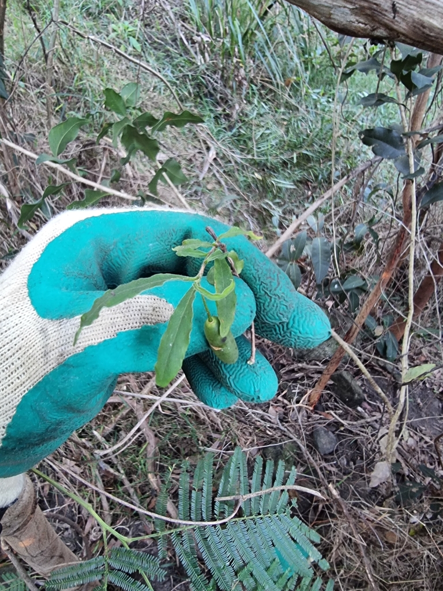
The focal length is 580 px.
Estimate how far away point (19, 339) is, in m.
0.539
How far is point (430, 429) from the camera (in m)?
1.116
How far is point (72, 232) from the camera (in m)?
0.606
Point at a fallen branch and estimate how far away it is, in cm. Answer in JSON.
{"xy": [319, 203], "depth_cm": 85.6}
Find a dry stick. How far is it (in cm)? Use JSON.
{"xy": [409, 318], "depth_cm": 82.7}
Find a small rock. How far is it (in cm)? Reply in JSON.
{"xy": [347, 389], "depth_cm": 112.6}
